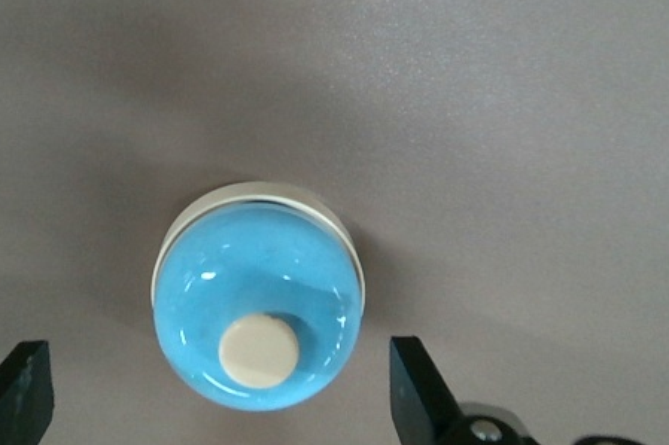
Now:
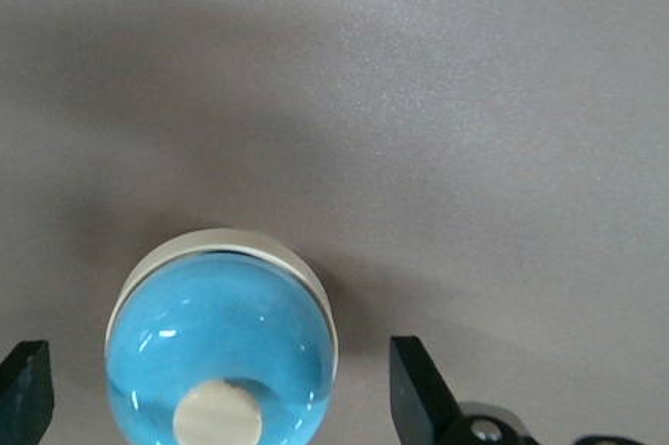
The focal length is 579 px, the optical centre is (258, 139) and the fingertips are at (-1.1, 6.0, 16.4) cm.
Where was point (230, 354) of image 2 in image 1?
[269, 290]
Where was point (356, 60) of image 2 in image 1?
[386, 25]
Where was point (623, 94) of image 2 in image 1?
[638, 59]
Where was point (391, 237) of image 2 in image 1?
[415, 193]
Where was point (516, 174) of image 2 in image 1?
[534, 134]
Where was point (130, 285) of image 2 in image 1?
[172, 233]
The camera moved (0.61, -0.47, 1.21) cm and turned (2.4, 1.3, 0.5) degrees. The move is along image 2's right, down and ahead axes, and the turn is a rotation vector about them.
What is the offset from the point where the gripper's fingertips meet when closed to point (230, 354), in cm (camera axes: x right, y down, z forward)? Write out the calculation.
Same point in image 1: (269, 290)
Lens distortion: small
Without the rotation = (269, 290) rotated by (-2.4, -1.3, -0.5) degrees = (257, 316)
Shift in y = 316 - 354 = -38 px
Pixels from centre = 316 - 139 = 177 px
Depth = (focal length * move down - pixels from centre * move ahead) / shift = (579 * (-0.47) - 177 * 1.21) / (-38) = (-272.13 - 214.17) / (-38) = -486.3 / (-38) = 12.8 cm
Right of the camera = (x - centre x) * depth / focal length = (230 - 258) * 12.8 / 579 = -0.6 cm
Down from the camera = (y - centre y) * depth / focal length = (354 - 139) * 12.8 / 579 = 4.8 cm
Offset = (right, down, depth) - fingertips = (-0.6, 4.8, 12.8) - (-1.1, 6.0, 16.4) = (0.5, -1.2, -3.6) cm
Between the fingers? maybe
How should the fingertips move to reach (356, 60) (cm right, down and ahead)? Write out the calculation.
Same point in image 1: (386, 25)
Lens distortion: small
Without the rotation = (386, 25) rotated by (-2.4, -1.3, -0.5) degrees = (371, 49)
Shift in x = 371 - 356 = 15 px
Pixels from centre = 371 - 258 = 113 px
Depth = (focal length * move right - pixels from centre * move ahead) / shift = (579 * 0.61 - 113 * 1.21) / 15 = (353.19 - 136.73) / 15 = 216.46 / 15 = 14.4 cm
Right of the camera = (x - centre x) * depth / focal length = (356 - 258) * 14.4 / 579 = 2.4 cm
Down from the camera = (y - centre y) * depth / focal length = (60 - 139) * 14.4 / 579 = -2.0 cm
Offset = (right, down, depth) - fingertips = (2.4, -2.0, 14.4) - (-1.1, 6.0, 16.4) = (3.5, -8.0, -2.0) cm
Between the fingers? no
